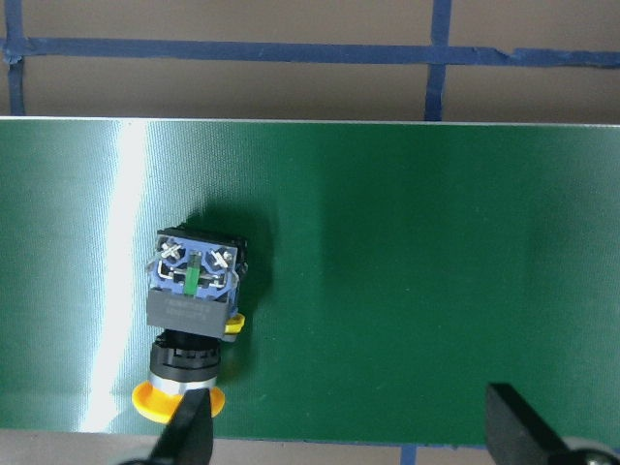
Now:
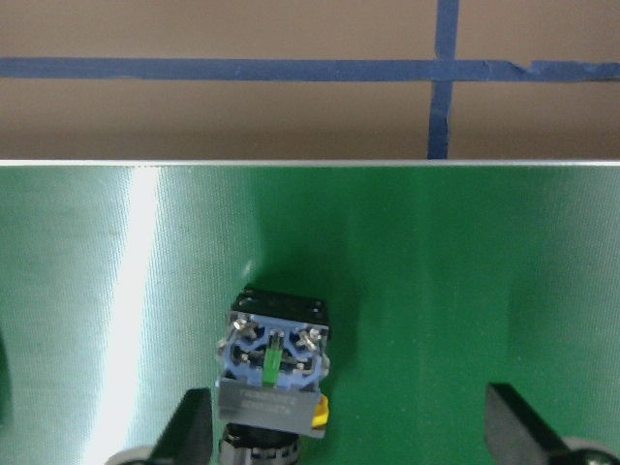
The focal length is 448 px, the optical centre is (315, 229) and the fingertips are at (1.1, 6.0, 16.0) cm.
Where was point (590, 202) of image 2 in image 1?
[574, 158]
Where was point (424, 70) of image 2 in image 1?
[422, 54]
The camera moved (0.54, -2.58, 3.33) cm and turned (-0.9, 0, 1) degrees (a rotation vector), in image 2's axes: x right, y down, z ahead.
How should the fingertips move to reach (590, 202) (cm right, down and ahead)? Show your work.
Same point in image 1: (574, 158)
Lens distortion: small
With the camera's turn undone = (574, 158) rotated by (0.9, 0, -1) degrees = (573, 146)
Disparity in y = 146 - 202 = -56 px
Pixels from centre = 146 - 229 = -83 px
Depth = (focal length * move down - pixels from centre * move ahead) / disparity = (448 * (-2.58) - (-83) * 3.33) / (-56) = (-1155.84 - (-276.39)) / (-56) = -879.45 / (-56) = 15.7 cm
Right of the camera = (x - centre x) * depth / focal length = (590 - 315) * 15.7 / 448 = 9.6 cm
Down from the camera = (y - centre y) * depth / focal length = (202 - 229) * 15.7 / 448 = -0.9 cm
Offset = (right, down, depth) - fingertips = (9.6, -0.9, 15.7) - (1.1, 6.0, 16.0) = (8.5, -6.9, -0.3) cm
Is that point where the fingertips would close? no
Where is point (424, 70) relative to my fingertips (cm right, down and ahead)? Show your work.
Same point in image 1: (422, 54)
Lens distortion: small
With the camera's turn undone = (422, 54) rotated by (0.9, 0, -1) degrees = (420, 44)
Disparity in y = 44 - 70 = -26 px
Pixels from centre = 44 - 229 = -185 px
Depth = (focal length * move down - pixels from centre * move ahead) / disparity = (448 * (-2.58) - (-185) * 3.33) / (-26) = (-1155.84 - (-616.05)) / (-26) = -539.79 / (-26) = 20.8 cm
Right of the camera = (x - centre x) * depth / focal length = (424 - 315) * 20.8 / 448 = 5.1 cm
Down from the camera = (y - centre y) * depth / focal length = (70 - 229) * 20.8 / 448 = -7.4 cm
Offset = (right, down, depth) - fingertips = (5.1, -7.4, 20.8) - (1.1, 6.0, 16.0) = (4.0, -13.4, 4.8) cm
Is that point where the fingertips would close? no
